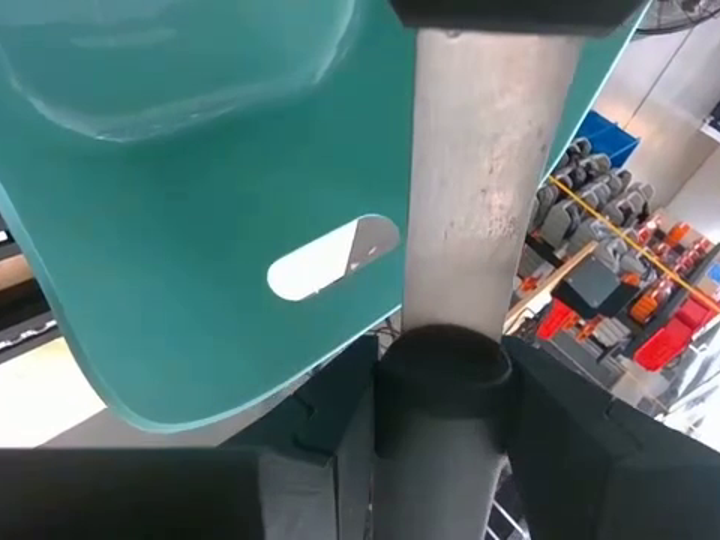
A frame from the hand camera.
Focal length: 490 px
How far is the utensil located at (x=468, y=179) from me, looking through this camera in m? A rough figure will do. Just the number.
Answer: 0.07
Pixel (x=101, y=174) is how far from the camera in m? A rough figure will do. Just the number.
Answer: 0.18
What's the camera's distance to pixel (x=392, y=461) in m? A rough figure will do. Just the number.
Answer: 0.09
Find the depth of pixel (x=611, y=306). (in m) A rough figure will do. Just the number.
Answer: 2.02
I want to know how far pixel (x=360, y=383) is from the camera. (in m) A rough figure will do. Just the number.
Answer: 0.08
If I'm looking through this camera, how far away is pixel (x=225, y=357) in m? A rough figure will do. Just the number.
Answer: 0.15
